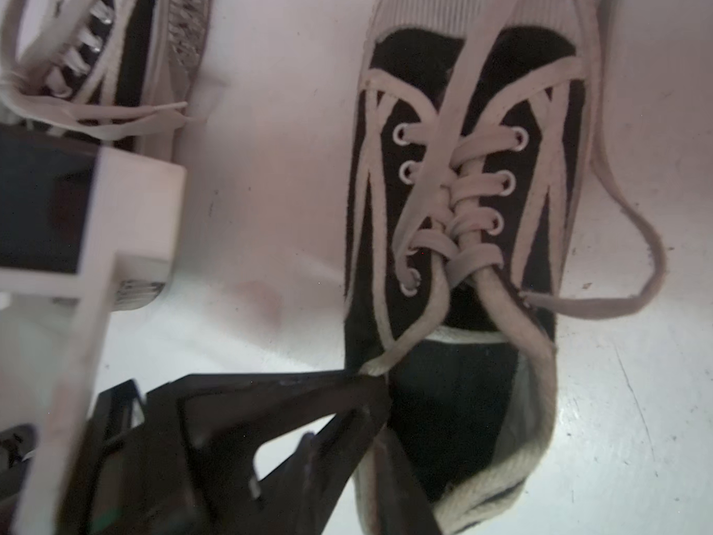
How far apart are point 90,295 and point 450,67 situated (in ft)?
0.446

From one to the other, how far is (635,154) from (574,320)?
0.073 m

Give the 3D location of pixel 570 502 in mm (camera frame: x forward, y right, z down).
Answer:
(184, 109, 111)

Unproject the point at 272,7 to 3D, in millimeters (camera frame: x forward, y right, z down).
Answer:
(192, -48, -138)

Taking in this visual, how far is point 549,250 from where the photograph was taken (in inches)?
4.96

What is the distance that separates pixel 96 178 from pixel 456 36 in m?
0.128

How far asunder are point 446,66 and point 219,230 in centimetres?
16.7

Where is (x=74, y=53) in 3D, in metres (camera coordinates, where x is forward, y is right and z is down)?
(0.175, -0.148, -0.105)

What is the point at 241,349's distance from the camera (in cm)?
24.0

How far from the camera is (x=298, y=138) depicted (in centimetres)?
19.9

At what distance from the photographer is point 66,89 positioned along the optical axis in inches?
6.84

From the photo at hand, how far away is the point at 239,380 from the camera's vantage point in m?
0.125

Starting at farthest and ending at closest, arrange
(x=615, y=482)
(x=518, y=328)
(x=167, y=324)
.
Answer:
(x=167, y=324)
(x=615, y=482)
(x=518, y=328)

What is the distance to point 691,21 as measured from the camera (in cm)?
13.7

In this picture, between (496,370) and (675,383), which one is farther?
(675,383)

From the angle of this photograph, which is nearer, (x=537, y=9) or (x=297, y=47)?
(x=537, y=9)

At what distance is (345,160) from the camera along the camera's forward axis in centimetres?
19.3

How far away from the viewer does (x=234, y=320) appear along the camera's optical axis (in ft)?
0.781

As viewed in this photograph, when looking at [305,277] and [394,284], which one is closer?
[394,284]

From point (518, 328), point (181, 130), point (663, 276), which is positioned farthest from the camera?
point (181, 130)

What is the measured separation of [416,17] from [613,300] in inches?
5.68

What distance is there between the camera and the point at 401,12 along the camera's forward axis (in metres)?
0.138

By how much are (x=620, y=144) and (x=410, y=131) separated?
0.312 feet
